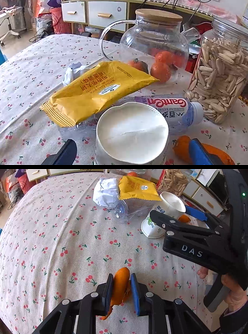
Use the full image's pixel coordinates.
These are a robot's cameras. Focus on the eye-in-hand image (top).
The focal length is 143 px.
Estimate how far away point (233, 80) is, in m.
0.159
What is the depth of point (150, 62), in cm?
24.7
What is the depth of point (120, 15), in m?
0.766
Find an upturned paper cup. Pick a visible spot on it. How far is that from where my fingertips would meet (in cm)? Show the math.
Where the fingertips would meet: at (134, 141), depth: about 12.9 cm
Upturned paper cup: at (131, 147), depth: about 9.4 cm
Ahead = object depth - fingertip depth = 9.4 - 12.9 = -3.5 cm
Right of the fingertips: about -0.3 cm
Down from the fingertips: about -0.5 cm
Straight-line distance = sqrt(ahead^2 + right^2 + down^2) = sqrt((-3.5)^2 + (-0.3)^2 + (-0.5)^2) = 3.5 cm
